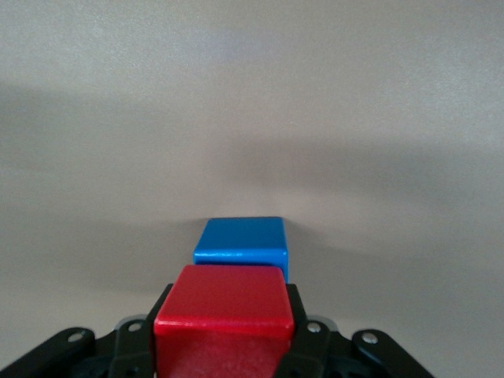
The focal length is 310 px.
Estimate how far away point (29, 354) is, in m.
0.100
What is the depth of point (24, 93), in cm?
18.0
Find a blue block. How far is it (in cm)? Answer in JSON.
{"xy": [231, 240], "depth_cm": 16.7}
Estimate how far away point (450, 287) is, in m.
0.209
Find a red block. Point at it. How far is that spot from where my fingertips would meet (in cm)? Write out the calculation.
Where the fingertips would meet: pixel (233, 301), depth ≈ 16.4 cm
Red block: pixel (224, 322), depth ≈ 11.2 cm
Ahead = object depth - fingertip depth = 11.2 - 16.4 = -5.2 cm
Right of the fingertips ≈ 0.0 cm
Down from the fingertips ≈ -1.1 cm
Distance = sqrt(ahead^2 + right^2 + down^2) = sqrt((-5.2)^2 + 0.0^2 + (-1.1)^2) = 5.3 cm
